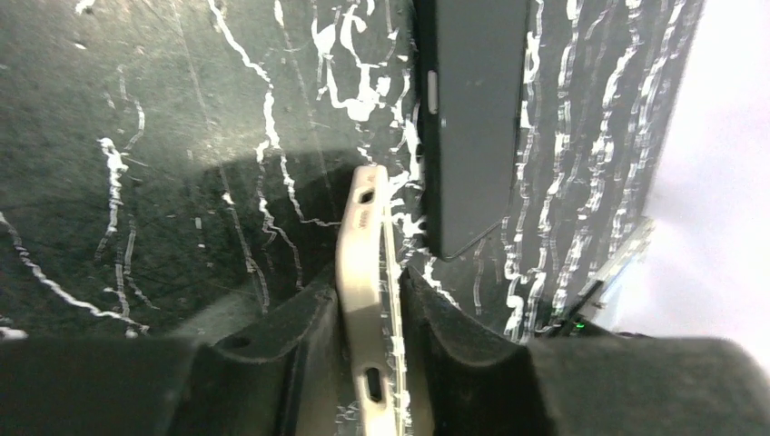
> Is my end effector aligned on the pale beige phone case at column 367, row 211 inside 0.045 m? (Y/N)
Y
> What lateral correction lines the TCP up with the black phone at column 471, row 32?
0.045 m right
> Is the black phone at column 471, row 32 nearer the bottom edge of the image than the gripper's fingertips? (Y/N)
N
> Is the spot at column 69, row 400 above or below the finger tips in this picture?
below
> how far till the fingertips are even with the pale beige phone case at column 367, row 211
~0.005 m
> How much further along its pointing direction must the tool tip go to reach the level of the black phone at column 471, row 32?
~0.096 m
